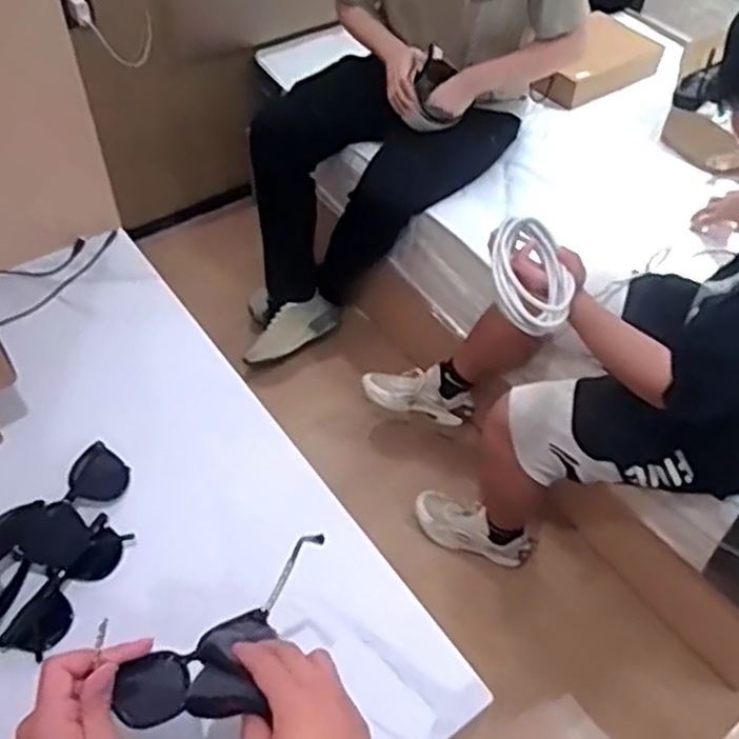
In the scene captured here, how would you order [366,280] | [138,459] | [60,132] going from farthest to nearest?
1. [366,280]
2. [60,132]
3. [138,459]

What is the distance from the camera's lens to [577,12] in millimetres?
1636

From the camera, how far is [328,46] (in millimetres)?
2204

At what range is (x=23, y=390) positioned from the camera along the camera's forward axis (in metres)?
0.840

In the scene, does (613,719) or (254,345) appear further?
(254,345)

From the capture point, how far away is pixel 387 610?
719 mm

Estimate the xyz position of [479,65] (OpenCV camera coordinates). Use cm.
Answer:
(25.2, -69.5, 170.2)

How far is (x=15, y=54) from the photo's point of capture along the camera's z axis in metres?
0.816

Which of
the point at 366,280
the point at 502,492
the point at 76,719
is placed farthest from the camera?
the point at 366,280

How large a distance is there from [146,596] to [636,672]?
121.5cm

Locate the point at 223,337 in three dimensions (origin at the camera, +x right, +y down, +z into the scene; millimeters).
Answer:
(-404, -89, 2060)

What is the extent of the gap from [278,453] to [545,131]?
1.469m

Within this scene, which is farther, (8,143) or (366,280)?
(366,280)

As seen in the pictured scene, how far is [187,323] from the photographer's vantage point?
0.901 m

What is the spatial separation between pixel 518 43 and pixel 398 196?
449 millimetres

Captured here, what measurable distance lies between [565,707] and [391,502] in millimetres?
636

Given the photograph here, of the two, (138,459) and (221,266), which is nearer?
(138,459)

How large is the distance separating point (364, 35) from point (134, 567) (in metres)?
1.435

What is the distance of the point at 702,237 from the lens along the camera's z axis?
5.550 ft

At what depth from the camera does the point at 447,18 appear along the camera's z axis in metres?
1.669

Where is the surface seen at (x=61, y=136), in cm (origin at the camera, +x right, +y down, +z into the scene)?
(-38.0, -28.8, 91.7)

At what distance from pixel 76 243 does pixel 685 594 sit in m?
1.348

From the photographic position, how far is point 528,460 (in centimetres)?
133.9
